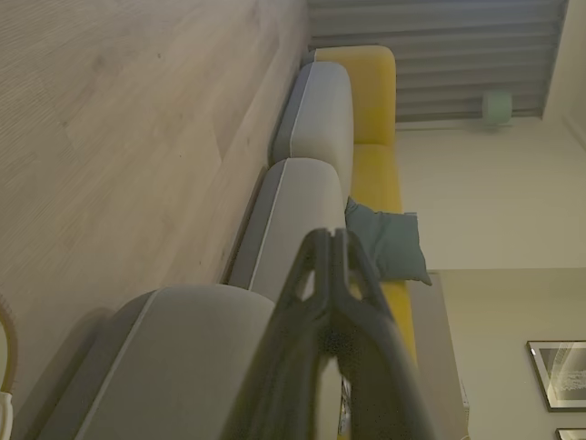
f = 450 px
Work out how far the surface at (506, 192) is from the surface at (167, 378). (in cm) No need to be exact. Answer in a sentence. The distance separating the surface at (506, 192) and the surface at (167, 378) is roughly 312 cm.
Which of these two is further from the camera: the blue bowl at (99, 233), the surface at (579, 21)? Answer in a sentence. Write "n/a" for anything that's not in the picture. n/a
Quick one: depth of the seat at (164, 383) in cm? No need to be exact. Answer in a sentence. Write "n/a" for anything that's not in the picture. The camera's distance to the seat at (164, 383) comes out to 64 cm.
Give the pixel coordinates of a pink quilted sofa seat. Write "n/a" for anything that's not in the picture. n/a
